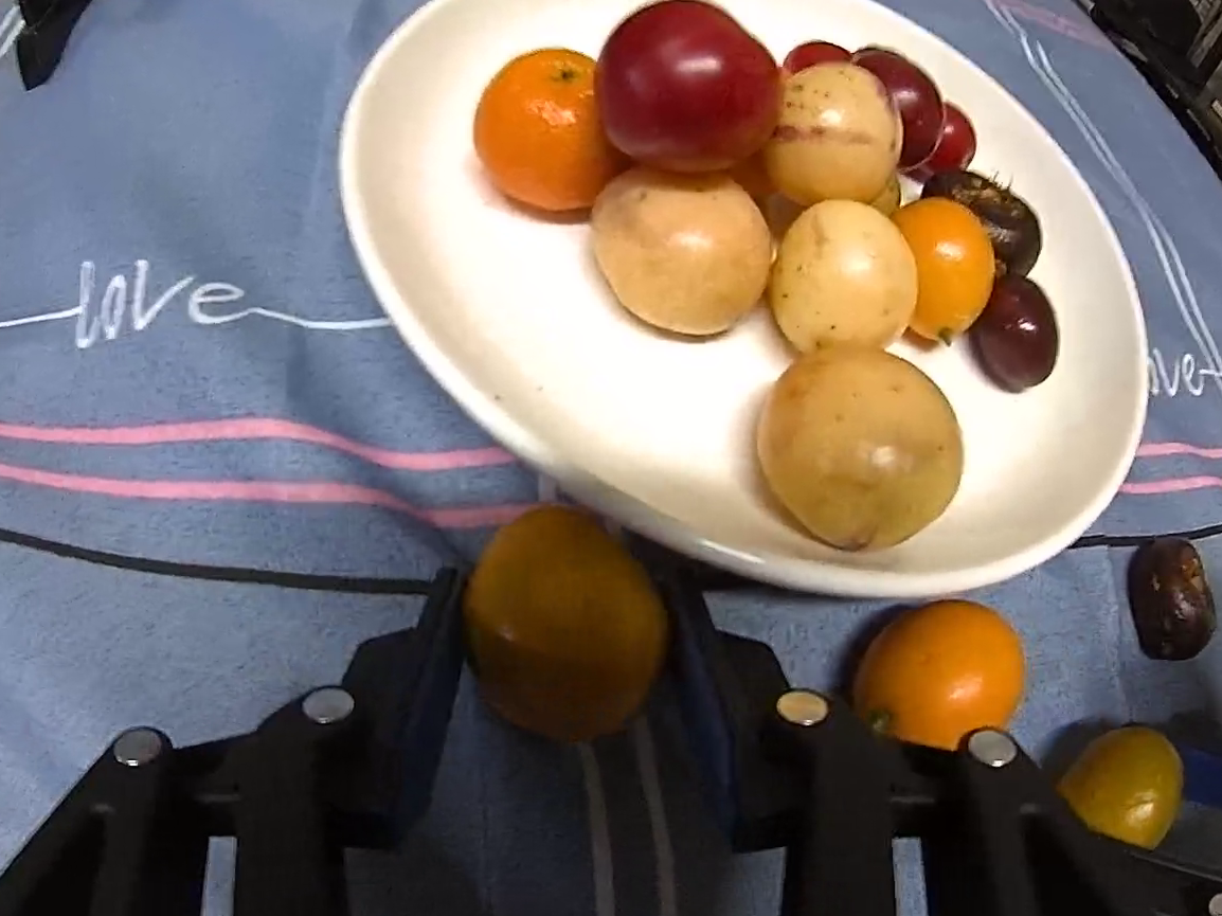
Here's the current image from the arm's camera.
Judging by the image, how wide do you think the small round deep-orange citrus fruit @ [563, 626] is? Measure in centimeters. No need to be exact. 4 cm
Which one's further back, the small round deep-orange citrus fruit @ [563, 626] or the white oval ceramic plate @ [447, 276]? the white oval ceramic plate
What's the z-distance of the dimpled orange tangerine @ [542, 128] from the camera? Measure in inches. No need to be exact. 6 in
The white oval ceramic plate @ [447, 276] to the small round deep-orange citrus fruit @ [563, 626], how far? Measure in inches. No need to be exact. 3 in
